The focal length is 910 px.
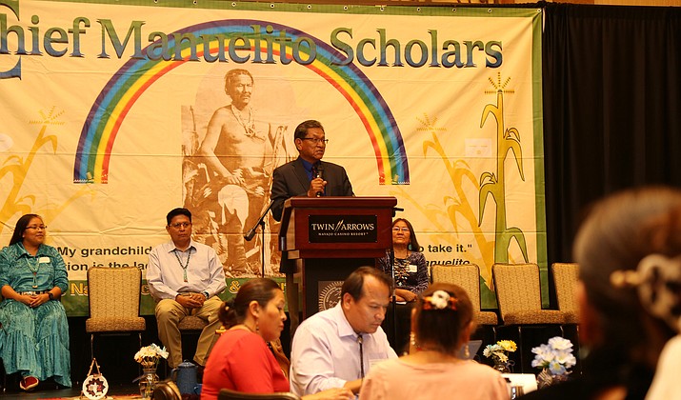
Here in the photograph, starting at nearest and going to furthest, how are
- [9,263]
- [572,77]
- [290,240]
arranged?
1. [290,240]
2. [9,263]
3. [572,77]

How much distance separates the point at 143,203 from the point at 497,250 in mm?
3164

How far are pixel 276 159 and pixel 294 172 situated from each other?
205cm

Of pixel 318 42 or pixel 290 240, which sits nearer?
pixel 290 240

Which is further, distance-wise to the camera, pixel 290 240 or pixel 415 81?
pixel 415 81

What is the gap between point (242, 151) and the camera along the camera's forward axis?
26.0 ft

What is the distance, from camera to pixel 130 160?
7762 millimetres

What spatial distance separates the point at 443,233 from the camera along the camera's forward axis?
26.7ft

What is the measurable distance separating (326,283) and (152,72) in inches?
145

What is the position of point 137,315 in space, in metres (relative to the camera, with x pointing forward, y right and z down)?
(7.44, -1.66, 0.95)

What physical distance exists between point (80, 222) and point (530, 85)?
4.20 meters

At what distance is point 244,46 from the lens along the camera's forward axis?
8016mm

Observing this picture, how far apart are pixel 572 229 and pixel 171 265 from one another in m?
3.60

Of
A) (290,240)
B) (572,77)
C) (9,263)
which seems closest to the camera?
(290,240)

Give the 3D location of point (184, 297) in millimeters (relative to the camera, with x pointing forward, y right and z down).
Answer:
(7215, -1242, 776)

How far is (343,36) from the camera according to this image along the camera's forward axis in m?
8.18

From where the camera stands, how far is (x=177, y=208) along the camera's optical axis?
7773mm

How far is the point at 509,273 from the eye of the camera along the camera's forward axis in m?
7.88

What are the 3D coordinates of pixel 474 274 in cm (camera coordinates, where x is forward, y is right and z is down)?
(782, 116, 64)

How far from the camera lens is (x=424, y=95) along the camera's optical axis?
824 centimetres

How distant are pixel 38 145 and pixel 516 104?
4229 mm

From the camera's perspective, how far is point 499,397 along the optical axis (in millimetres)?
2480

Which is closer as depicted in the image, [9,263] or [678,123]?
[9,263]
